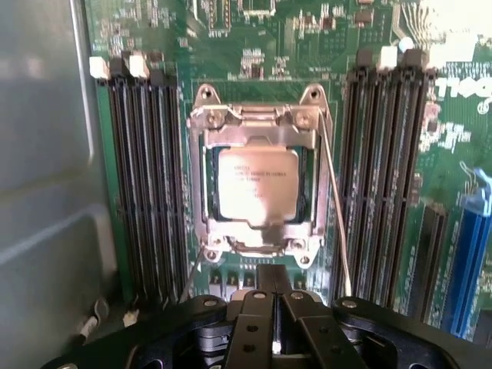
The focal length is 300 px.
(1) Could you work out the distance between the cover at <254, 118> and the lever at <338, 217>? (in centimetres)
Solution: ~7.0 centimetres
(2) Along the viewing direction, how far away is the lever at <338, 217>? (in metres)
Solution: ~0.166 metres
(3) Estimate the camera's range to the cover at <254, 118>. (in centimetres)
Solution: ~15.5 centimetres
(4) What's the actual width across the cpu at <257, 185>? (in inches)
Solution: ~1.7 inches
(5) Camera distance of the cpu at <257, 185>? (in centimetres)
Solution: ~16.2 centimetres
